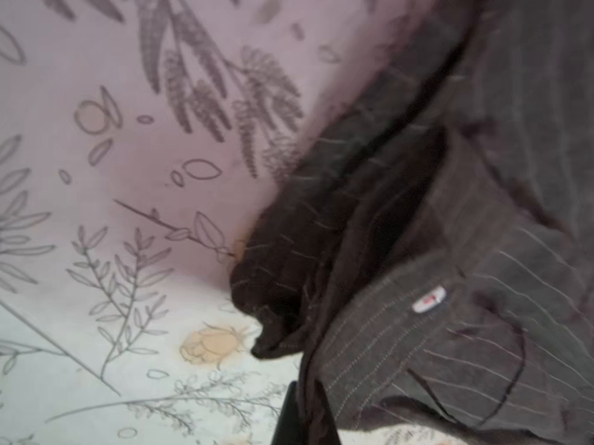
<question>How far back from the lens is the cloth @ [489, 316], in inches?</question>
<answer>4.8 in.</answer>
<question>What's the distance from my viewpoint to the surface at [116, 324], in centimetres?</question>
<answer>8.7 cm.</answer>
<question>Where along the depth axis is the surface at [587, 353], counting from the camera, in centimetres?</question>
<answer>15.1 cm.</answer>
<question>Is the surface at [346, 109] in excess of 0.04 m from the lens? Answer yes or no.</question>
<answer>Yes.</answer>
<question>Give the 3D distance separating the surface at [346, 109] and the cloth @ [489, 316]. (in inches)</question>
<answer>4.2 in.</answer>
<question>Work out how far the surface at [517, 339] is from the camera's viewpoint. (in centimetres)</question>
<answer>13.6 cm.</answer>
